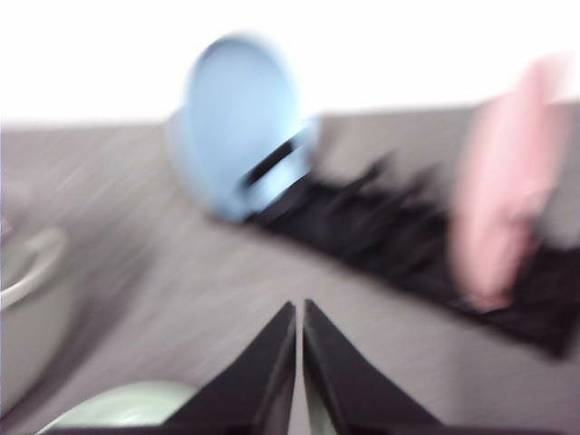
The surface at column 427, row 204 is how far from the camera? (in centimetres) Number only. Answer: 46.9
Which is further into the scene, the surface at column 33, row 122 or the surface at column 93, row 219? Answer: surface at column 33, row 122
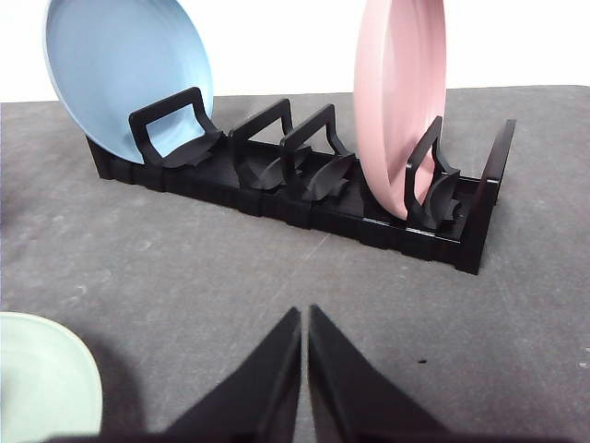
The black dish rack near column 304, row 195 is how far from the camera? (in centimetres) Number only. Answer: 36.9
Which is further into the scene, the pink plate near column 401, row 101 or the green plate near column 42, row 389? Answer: pink plate
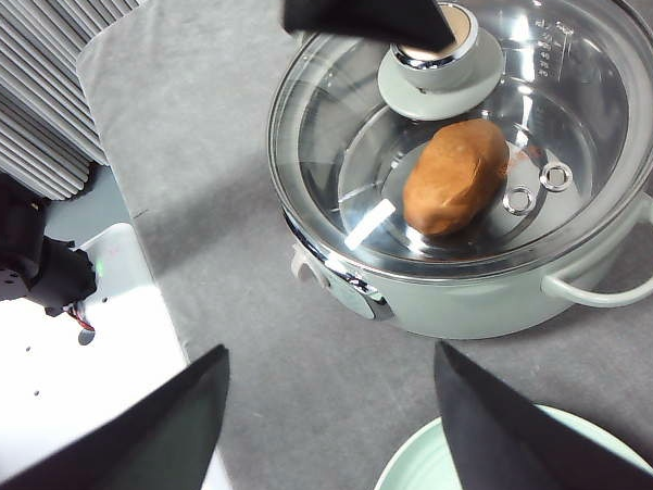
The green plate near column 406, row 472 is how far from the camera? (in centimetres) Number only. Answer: 34.3
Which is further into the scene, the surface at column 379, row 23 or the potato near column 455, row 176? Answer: potato near column 455, row 176
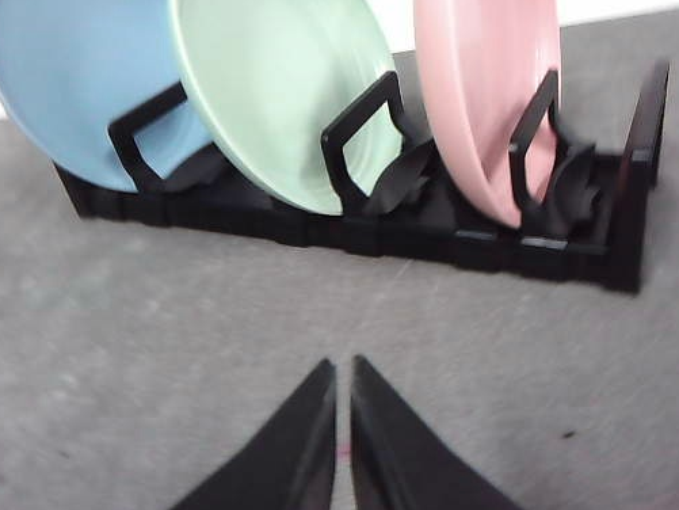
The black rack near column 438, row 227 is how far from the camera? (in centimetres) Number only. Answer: 34.4
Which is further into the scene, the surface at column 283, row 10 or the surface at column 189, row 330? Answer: surface at column 283, row 10
